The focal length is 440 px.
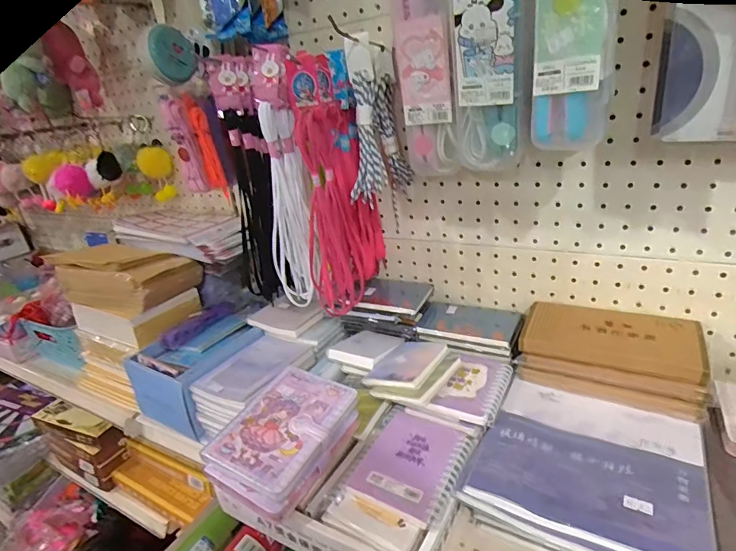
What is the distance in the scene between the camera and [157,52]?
574 millimetres

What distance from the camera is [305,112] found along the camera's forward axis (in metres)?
0.503

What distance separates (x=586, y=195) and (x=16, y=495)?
165.0 cm

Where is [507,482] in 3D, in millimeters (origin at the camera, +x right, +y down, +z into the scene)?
(126, 188, 397)

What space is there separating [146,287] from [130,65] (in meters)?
0.479

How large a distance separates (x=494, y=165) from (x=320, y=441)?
0.342 meters

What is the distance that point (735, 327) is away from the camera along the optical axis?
1.620 ft

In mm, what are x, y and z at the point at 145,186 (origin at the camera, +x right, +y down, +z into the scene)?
(-444, -178, 877)

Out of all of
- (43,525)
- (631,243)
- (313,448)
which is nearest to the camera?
(313,448)

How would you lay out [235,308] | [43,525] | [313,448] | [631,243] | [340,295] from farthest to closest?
[43,525], [235,308], [340,295], [631,243], [313,448]

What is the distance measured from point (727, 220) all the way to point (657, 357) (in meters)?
0.161

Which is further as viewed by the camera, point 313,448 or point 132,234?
point 132,234

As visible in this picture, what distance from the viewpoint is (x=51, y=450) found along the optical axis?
2.856 ft

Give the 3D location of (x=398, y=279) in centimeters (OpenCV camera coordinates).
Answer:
(4.8, 0.7, 69.2)

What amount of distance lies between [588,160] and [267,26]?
0.445 meters

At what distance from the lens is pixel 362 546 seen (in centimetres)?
39.0

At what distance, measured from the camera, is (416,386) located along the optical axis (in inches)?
19.70

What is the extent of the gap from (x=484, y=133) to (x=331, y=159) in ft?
0.634

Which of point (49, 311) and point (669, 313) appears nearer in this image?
point (669, 313)

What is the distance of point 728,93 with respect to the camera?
34.5 centimetres

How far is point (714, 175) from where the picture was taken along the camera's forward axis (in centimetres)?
45.1

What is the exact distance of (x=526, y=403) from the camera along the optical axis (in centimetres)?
49.4

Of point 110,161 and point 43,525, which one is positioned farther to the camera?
point 43,525
